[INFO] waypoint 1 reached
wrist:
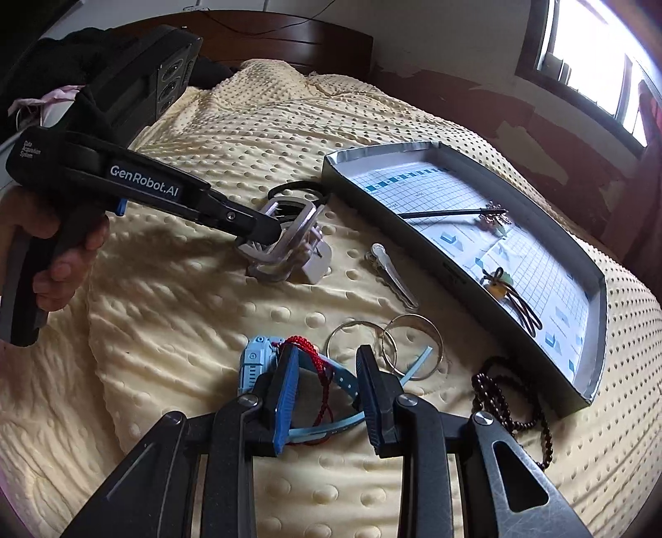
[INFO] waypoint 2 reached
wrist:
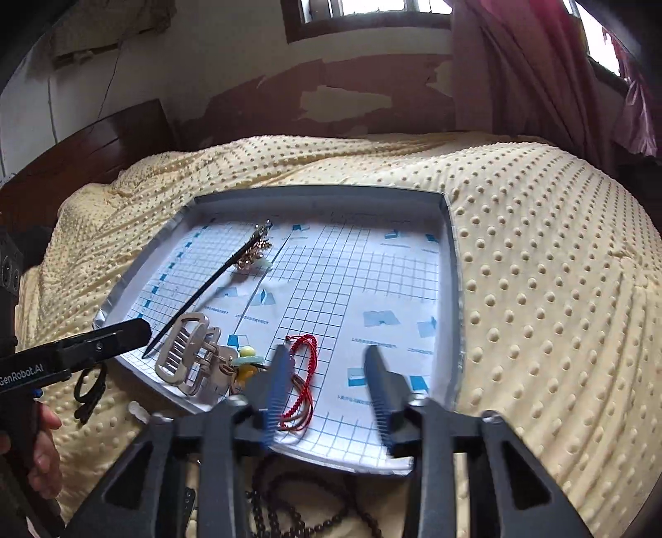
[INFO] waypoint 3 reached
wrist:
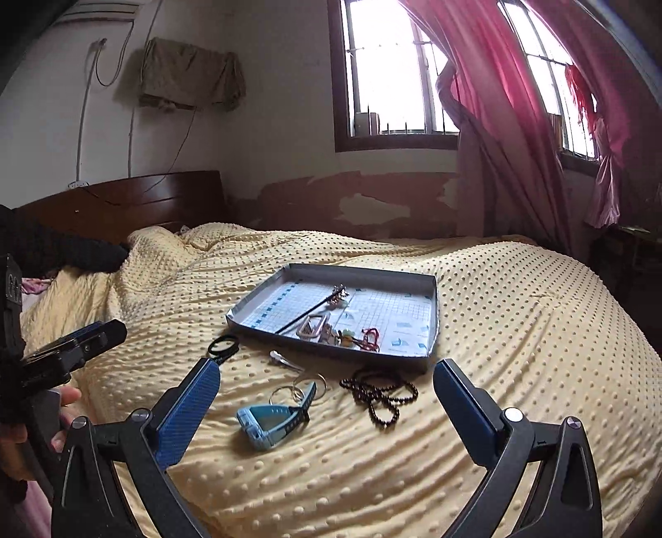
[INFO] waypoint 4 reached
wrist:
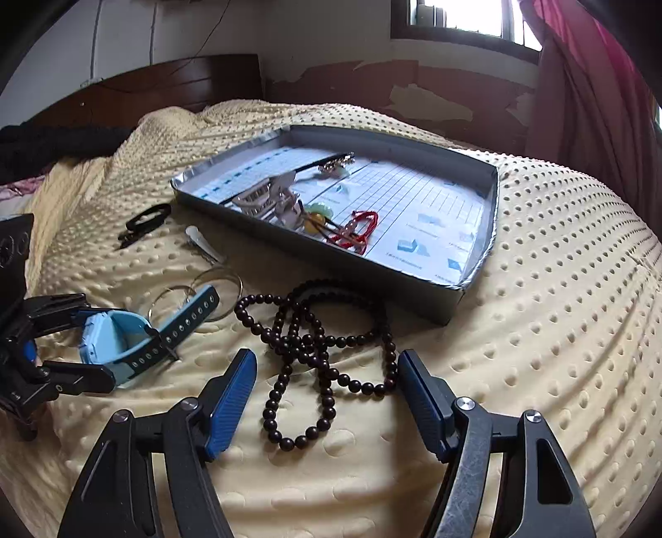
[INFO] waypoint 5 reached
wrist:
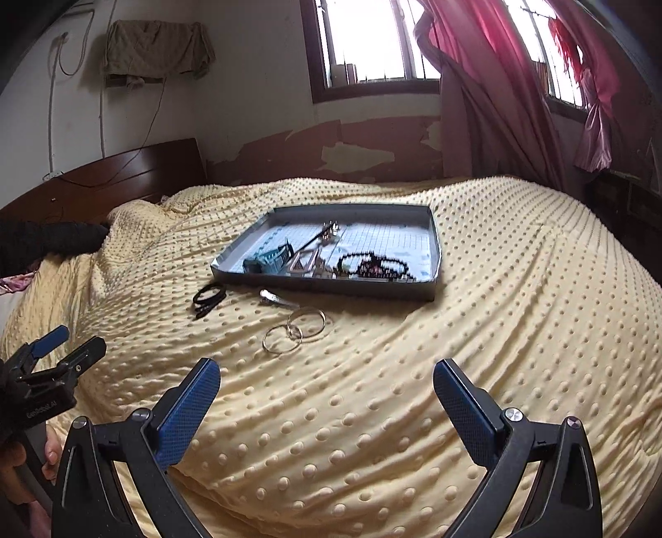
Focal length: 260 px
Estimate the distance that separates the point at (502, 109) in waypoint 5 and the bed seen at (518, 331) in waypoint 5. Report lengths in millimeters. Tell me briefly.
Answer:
~1080 mm
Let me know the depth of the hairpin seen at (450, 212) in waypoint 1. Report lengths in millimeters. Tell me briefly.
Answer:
About 241 mm.
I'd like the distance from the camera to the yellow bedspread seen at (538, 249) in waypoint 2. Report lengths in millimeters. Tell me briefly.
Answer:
About 182 mm from the camera.
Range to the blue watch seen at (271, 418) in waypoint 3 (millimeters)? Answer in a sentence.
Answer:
It's about 265 mm away.
